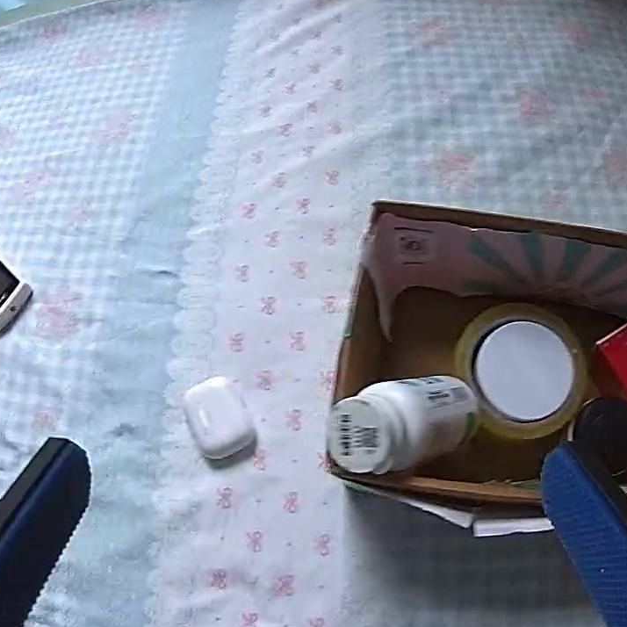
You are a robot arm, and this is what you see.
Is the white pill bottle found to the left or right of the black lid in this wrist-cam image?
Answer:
Left
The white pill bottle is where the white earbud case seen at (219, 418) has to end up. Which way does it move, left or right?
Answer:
Right
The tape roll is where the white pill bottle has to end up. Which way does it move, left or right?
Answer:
Right
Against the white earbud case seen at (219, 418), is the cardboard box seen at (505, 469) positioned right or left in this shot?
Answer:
Right
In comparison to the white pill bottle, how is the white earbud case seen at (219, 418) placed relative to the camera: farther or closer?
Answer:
Farther
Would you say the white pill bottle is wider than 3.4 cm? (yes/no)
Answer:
Yes
